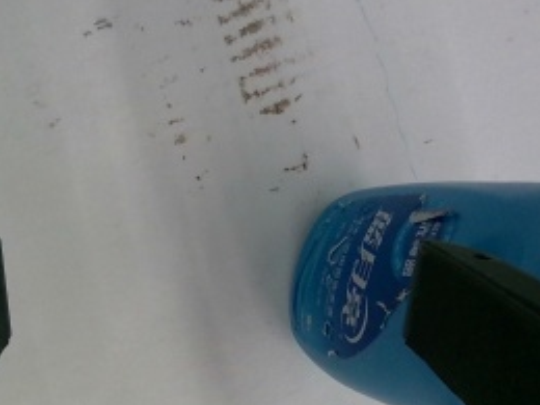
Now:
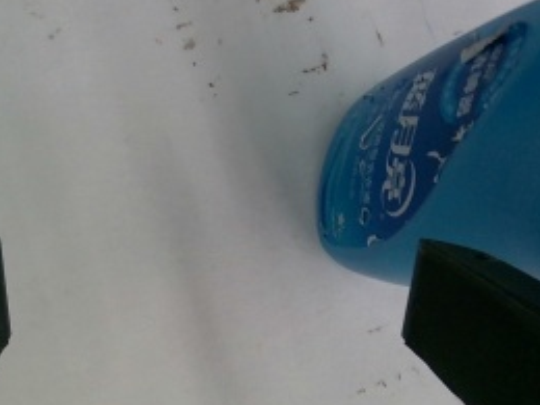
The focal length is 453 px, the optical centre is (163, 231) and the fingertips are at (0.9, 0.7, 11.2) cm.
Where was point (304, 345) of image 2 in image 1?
out of view
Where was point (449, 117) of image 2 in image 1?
[397, 272]
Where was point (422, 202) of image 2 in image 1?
[371, 341]
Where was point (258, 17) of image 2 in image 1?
[245, 117]
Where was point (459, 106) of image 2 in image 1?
[405, 265]
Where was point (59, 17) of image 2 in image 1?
[60, 107]
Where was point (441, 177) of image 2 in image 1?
[386, 326]
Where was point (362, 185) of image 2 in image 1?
[327, 298]
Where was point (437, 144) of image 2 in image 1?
[384, 295]
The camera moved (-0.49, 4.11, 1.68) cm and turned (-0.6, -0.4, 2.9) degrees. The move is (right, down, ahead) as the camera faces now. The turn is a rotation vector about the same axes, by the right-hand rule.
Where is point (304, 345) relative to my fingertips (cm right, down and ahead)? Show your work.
In image 1: out of view, so can't triangulate
Estimated depth ≈ 22.8 cm
Right of the camera = (x − centre x) × depth ÷ focal length = (304 − 163) × 22.8 ÷ 453 = 7.1 cm
Down from the camera = (y − centre y) × depth ÷ focal length = (345 − 231) × 22.8 ÷ 453 = 5.7 cm
Offset = (right, down, depth) − fingertips = (7.1, 5.7, 22.8) − (0.9, 0.7, 11.2) = (6.2, 5.0, 11.6) cm
Would closing now pinch that exact spot? no
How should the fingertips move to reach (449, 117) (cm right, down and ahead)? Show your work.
In image 1: (397, 272)
Lens distortion: small
Corrected for the turn = (397, 272) rotated by (0.6, 0.4, -2.9) degrees = (403, 255)
Parallax in y = 255 − 117 = 138 px
Pixels from centre = 255 − 231 = 24 px
Depth = (focal length × move down − pixels from centre × move ahead) ÷ parallax = (453 × 4.11 − 24 × 1.68) ÷ 138 = (1861.83 − 40.32) ÷ 138 = 1821.51 ÷ 138 = 13.2 cm
Right of the camera = (x − centre x) × depth ÷ focal length = (449 − 163) × 13.2 ÷ 453 = 8.3 cm
Down from the camera = (y − centre y) × depth ÷ focal length = (117 − 231) × 13.2 ÷ 453 = -3.3 cm
Offset = (right, down, depth) − fingertips = (8.3, -3.3, 13.2) − (0.9, 0.7, 11.2) = (7.4, -4.0, 2.0) cm
Would closing now pinch that exact spot? no
